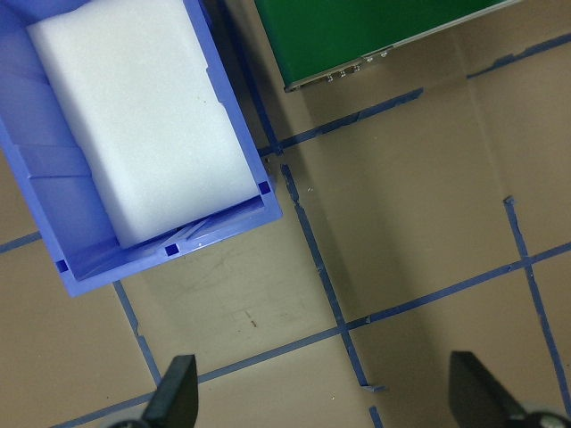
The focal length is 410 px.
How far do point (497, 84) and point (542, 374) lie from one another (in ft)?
1.200

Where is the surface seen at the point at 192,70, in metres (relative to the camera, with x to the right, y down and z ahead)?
(-0.104, -0.155, 0.444)

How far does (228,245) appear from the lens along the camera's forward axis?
0.498 meters

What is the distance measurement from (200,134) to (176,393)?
1.208 ft

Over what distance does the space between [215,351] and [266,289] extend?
10.3 cm

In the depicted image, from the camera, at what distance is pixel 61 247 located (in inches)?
14.15

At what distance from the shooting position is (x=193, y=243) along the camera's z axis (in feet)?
1.163

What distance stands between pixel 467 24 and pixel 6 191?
0.570 metres

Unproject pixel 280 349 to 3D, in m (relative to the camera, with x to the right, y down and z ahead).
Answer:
(-0.010, 0.169, 0.515)

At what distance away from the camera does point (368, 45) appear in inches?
15.88

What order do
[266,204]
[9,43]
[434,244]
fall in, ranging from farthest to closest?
[434,244] > [9,43] > [266,204]

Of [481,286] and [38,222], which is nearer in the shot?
[38,222]

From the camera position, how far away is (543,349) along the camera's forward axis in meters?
0.517

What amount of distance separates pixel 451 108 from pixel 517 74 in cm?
8.4

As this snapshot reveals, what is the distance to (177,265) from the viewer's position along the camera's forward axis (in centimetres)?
50.1

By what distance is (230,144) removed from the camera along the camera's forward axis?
45.3 cm

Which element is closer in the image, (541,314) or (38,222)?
(38,222)

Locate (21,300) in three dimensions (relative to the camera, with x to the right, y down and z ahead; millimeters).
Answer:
(-328, 106, 505)

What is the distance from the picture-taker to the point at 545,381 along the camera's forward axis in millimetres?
522

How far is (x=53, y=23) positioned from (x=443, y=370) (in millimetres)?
604

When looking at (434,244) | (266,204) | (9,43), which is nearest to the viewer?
(266,204)

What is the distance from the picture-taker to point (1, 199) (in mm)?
490
